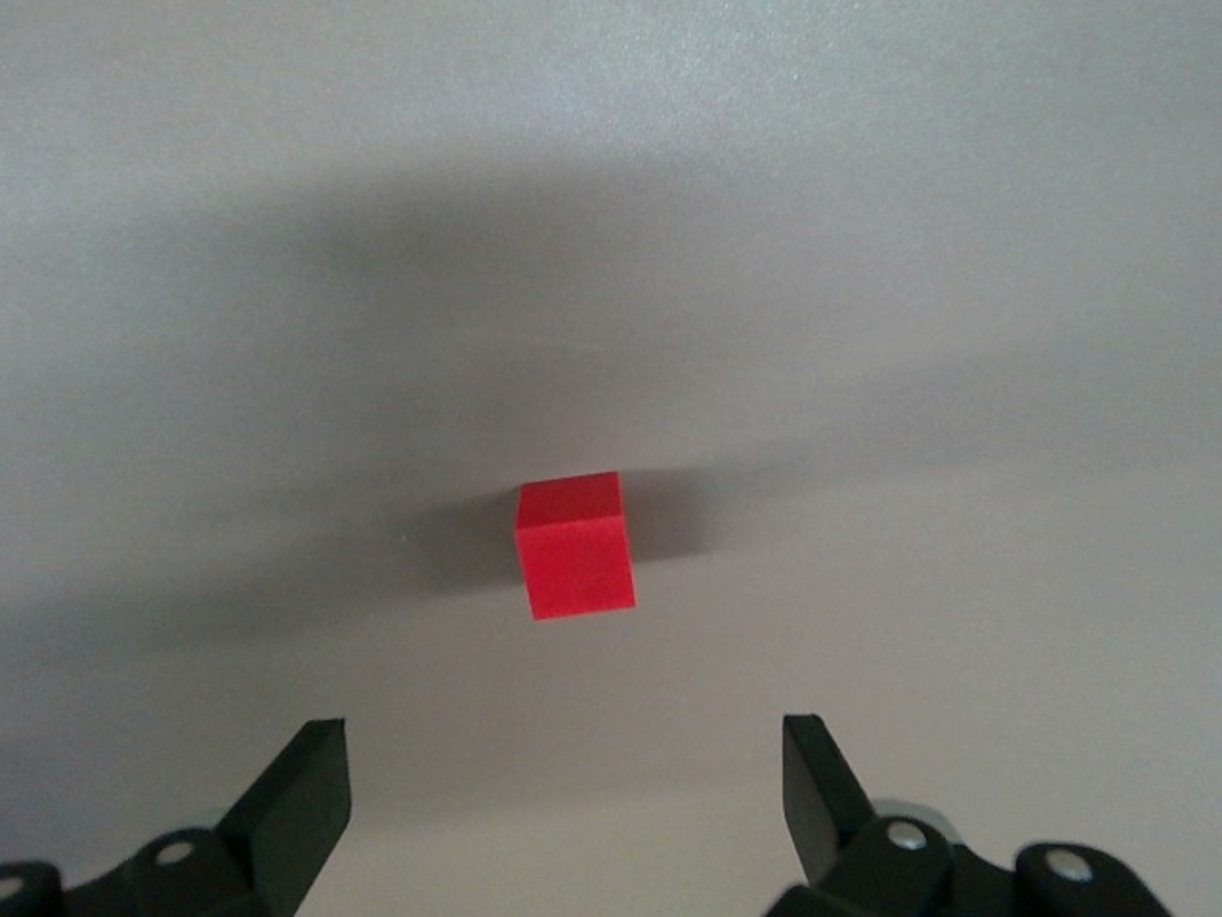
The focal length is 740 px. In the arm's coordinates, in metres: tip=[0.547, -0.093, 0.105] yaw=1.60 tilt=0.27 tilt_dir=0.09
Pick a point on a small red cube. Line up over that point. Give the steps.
Small red cube: pixel (575, 554)
Where the gripper would land: (573, 555)
Offset right in the image: about 0.001 m
Offset up in the image: about 0.000 m
Image right, in the arm's axes = (cos(yaw), sin(yaw)) = (cos(1.60), sin(1.60)) = (-0.029, 1.000)
Image up, in the arm's axes = (-sin(yaw), cos(yaw)) = (-1.000, -0.029)
Move = offset right * image right + offset up * image up = 0.001 * (-0.029, 1.000) + 0.000 * (-1.000, -0.029) = (0.000, 0.001) m
Target = tip + move = (0.547, -0.093) + (0.000, 0.001) = (0.547, -0.092) m
Length of the move = sqrt(0.000^2 + 0.001^2) = 0.001 m
Already lined up (within 0.02 m)? 0.001 < 0.02, so yes
